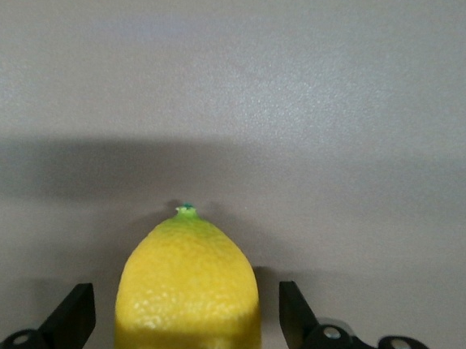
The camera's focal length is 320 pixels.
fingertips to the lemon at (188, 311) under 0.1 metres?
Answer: yes
